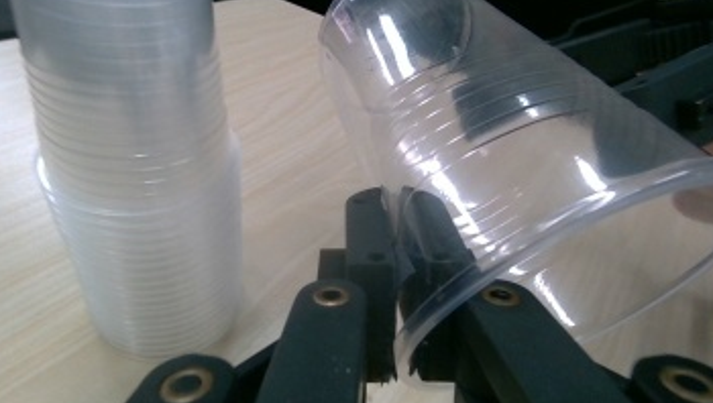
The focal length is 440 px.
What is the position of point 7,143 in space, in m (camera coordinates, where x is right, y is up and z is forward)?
(-0.238, 0.040, 0.294)

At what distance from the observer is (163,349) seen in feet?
0.65

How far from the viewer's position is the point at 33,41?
0.380 feet

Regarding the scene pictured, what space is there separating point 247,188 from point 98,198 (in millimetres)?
163

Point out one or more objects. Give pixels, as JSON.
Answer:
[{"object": "cup", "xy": [528, 145]}]

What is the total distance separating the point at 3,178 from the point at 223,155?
20.0 centimetres

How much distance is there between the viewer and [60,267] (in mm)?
228

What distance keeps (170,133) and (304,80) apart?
0.31m

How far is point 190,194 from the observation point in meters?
0.15

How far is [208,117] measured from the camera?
0.490ft

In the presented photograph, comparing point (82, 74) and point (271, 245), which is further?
point (271, 245)

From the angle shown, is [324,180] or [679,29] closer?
[679,29]

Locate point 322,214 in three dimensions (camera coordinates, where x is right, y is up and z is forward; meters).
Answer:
(-0.022, -0.009, 0.295)

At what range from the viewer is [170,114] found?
0.447ft

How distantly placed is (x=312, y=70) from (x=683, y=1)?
33.9cm

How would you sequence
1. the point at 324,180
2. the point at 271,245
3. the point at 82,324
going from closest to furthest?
the point at 82,324
the point at 271,245
the point at 324,180

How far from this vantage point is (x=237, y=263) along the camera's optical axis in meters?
0.20

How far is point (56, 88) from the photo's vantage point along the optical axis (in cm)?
12.1
